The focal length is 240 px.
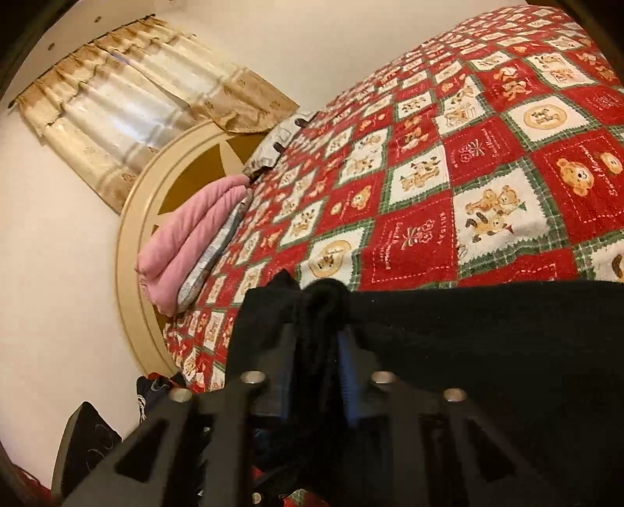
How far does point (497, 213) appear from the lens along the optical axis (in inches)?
5.17

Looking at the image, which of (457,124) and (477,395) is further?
(457,124)

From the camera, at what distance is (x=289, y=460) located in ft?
0.30

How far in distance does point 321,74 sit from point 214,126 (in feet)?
3.50

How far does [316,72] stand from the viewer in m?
1.51

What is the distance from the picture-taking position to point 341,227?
0.28m

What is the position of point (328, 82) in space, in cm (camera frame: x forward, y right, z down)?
(156.6, 11.8, -156.6)

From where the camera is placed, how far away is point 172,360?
91.0cm

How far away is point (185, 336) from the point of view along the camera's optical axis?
58.8cm

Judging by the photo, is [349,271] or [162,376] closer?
[349,271]

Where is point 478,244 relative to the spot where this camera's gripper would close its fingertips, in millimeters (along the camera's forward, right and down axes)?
(6, 111, -53)

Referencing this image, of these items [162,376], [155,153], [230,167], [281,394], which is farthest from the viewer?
[230,167]

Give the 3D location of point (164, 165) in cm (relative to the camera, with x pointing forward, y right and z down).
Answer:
(98.1, -77.7, -53.1)

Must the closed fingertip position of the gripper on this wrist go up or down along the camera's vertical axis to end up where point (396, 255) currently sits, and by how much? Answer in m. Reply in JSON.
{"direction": "up", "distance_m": 0.047}

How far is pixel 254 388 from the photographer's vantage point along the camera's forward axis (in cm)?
7.3

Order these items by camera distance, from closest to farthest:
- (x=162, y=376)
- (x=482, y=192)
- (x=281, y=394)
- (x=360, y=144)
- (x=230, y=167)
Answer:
(x=281, y=394) < (x=482, y=192) < (x=360, y=144) < (x=162, y=376) < (x=230, y=167)

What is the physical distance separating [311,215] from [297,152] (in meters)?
0.55

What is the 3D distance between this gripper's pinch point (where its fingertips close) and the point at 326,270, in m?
0.12

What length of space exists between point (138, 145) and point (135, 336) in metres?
0.99

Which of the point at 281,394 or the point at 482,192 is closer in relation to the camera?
the point at 281,394

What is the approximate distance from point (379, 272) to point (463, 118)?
233 mm

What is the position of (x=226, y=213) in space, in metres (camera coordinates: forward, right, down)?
(0.791, -0.311, -0.194)

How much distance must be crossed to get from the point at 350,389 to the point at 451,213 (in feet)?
0.53

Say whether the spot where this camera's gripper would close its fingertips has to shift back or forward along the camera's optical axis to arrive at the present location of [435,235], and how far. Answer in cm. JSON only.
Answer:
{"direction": "forward", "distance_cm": 4.2}

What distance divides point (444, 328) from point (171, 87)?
5.864 ft

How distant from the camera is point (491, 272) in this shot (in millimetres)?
119

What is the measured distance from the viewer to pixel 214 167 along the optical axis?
1.18 m
